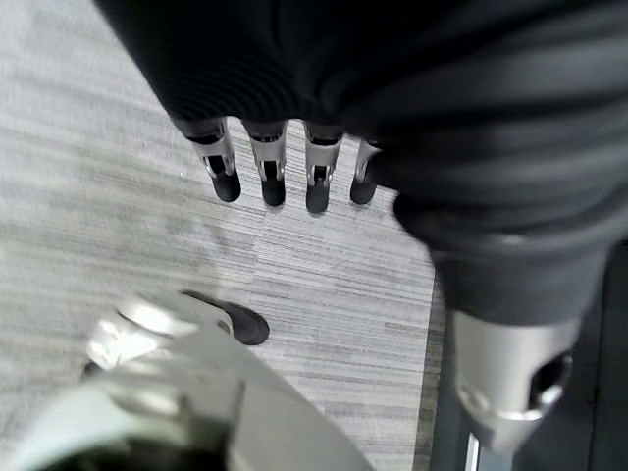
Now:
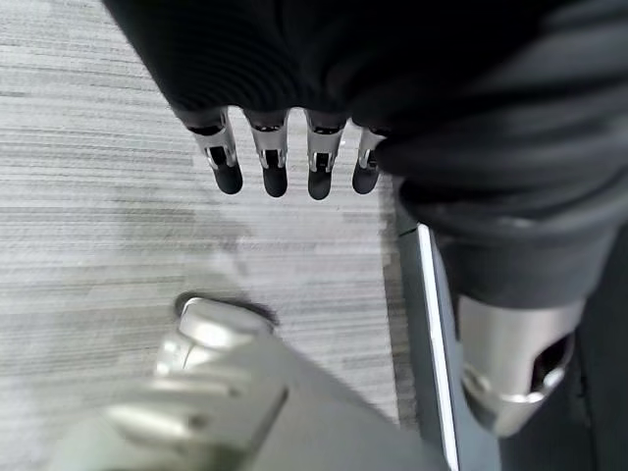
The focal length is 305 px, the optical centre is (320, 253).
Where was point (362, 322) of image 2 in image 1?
[414, 290]
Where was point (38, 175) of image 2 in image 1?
hidden
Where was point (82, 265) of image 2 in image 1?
[193, 175]
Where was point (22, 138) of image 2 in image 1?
hidden
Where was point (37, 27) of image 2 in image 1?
out of view
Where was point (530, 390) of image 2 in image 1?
on the gripper
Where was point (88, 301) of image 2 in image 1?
[193, 209]
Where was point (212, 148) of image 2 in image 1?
on the gripper
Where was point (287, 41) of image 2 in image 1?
on the gripper
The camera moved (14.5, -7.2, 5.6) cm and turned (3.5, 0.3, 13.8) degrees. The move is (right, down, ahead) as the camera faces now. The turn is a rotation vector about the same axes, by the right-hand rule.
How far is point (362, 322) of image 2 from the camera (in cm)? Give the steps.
Same point in image 1: (414, 290)
Lens distortion: small
Corrected for the turn = (414, 290) rotated by (-3.5, -0.3, -13.8) degrees = (421, 285)
Disparity in x = 421 - 362 = 59 px
Pixels from centre = 421 - 320 = 101 px
Depth = (focal length * move right - pixels from centre * move ahead) / disparity = (305 * 14.5 - 101 * 5.6) / 59 = (4422.5 - 565.6) / 59 = 3856.9 / 59 = 65.4 cm
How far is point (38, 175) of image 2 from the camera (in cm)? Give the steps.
Same point in image 1: hidden, so can't triangulate
Depth by eye ~ 54.4 cm
